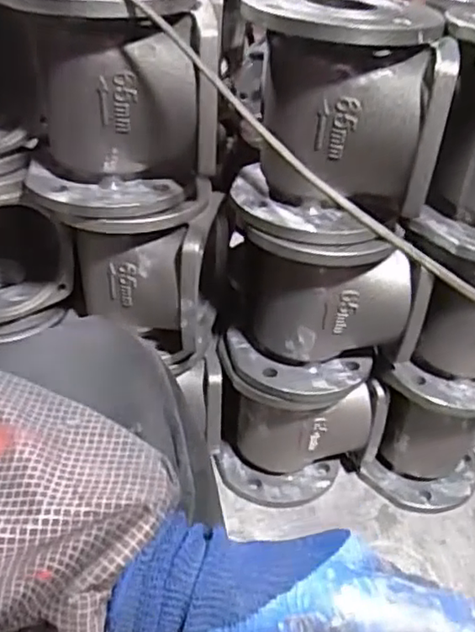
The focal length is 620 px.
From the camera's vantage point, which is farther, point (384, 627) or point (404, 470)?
point (404, 470)

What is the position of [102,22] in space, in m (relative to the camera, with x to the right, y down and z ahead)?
(-0.111, -0.243, 0.516)

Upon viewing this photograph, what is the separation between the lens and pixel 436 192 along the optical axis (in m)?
0.634

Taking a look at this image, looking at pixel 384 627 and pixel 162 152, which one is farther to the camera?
pixel 162 152

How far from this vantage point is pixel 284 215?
601mm

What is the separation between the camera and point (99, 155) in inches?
23.90

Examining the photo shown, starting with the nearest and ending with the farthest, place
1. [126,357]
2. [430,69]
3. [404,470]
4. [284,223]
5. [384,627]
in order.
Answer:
[384,627], [126,357], [430,69], [284,223], [404,470]

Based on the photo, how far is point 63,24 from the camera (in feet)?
1.754

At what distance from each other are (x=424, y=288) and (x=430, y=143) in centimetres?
15.9

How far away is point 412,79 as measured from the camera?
0.504 m

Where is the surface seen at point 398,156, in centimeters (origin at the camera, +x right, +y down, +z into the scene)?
(14.6, -14.4, 55.5)

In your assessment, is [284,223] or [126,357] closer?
[126,357]

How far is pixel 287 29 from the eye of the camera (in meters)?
0.488

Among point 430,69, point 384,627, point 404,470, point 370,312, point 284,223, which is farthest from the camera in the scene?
point 404,470

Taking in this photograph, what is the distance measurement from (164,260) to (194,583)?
465mm

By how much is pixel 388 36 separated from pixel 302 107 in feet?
0.315

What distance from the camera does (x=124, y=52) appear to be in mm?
550

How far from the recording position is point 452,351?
68.7 cm

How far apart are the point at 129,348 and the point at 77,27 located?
1.068 ft

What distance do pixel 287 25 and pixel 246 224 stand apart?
0.193 metres

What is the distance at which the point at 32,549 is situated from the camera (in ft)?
0.797

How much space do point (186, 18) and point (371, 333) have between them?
36.8 cm

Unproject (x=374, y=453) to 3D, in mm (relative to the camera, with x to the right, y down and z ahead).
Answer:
(181, 182, 815)
